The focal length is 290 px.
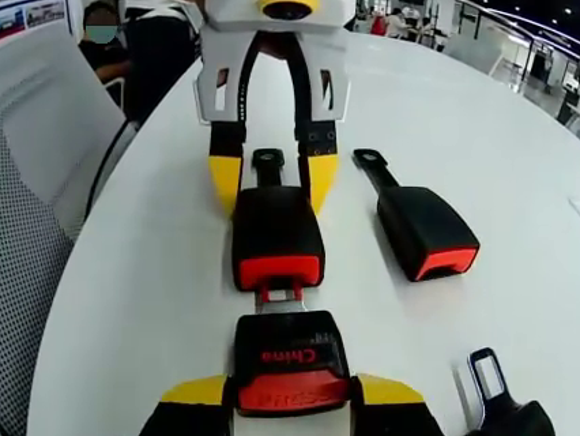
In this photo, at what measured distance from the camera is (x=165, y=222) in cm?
20.8

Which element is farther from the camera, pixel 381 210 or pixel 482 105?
pixel 482 105

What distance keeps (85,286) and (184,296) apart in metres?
0.08

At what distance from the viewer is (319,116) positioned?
0.597 feet

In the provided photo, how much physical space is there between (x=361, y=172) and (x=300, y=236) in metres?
0.14

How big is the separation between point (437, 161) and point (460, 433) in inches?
10.75

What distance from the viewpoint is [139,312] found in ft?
0.49

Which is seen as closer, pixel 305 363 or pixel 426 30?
pixel 305 363

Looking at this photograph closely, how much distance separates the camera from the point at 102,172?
10.60 inches

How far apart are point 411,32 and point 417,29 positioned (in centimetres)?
12.4

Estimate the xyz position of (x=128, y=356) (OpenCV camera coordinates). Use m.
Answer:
(-0.089, 0.074, 0.128)

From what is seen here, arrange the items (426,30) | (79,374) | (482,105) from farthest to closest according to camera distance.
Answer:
(426,30) → (482,105) → (79,374)

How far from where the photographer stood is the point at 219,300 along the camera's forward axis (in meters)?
0.16

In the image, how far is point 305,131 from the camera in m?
0.19

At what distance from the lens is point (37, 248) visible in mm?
195

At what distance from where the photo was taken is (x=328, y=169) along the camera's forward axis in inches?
7.68

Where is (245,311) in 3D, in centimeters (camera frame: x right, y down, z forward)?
(-2.5, 5.2, 15.5)

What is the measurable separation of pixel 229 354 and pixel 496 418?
5.69 inches

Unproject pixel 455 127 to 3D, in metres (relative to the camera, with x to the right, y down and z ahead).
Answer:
(0.253, -0.147, 0.380)

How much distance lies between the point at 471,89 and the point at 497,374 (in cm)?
76.9

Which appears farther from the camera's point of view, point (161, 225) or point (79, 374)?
point (161, 225)

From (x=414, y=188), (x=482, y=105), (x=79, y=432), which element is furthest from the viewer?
(x=482, y=105)

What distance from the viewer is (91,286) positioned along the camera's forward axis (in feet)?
0.53
